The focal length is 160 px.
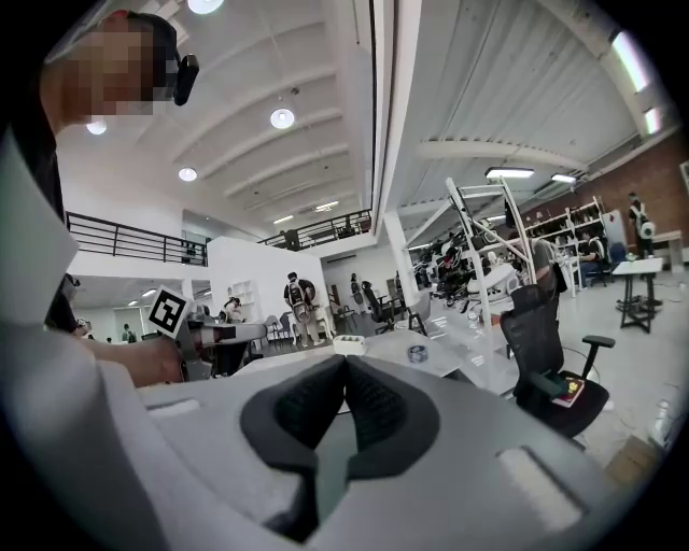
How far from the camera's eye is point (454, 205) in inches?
40.43

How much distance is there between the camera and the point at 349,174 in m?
6.949

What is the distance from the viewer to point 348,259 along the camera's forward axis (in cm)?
607.7

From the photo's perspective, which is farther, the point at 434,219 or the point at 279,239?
the point at 279,239

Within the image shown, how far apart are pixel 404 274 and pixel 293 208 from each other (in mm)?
7836

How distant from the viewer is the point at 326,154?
553.4 centimetres

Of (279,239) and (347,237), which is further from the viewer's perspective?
(279,239)

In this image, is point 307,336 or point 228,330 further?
point 307,336

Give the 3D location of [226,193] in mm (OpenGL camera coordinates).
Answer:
(-5401, 3745, -6045)

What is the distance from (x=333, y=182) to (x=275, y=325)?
6.801 m

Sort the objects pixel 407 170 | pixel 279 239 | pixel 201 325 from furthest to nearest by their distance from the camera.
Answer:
1. pixel 279 239
2. pixel 407 170
3. pixel 201 325

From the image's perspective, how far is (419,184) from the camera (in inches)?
106.81

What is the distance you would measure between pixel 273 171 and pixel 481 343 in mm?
7794

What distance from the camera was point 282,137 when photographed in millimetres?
4342

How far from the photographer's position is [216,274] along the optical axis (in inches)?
182.26

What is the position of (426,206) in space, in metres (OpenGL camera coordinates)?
(2.035, 1.684, -3.565)

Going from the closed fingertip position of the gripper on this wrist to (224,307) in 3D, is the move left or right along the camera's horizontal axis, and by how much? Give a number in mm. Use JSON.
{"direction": "left", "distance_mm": 3042}

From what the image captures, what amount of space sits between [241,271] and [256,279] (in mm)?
623

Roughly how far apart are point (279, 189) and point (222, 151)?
314.1 centimetres

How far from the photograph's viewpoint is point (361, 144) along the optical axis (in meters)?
4.356

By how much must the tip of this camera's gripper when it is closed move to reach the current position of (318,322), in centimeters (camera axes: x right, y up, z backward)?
(-63.6, -113.5, -379.0)

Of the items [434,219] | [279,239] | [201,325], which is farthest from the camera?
[279,239]

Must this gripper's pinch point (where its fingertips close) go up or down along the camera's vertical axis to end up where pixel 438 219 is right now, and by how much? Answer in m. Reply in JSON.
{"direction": "up", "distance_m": 0.615}

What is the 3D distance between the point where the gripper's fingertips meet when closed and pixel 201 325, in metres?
0.225

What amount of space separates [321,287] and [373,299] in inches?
64.16

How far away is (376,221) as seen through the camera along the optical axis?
14.367ft

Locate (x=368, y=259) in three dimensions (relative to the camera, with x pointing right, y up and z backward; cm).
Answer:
(93.3, 55.2, -607.4)
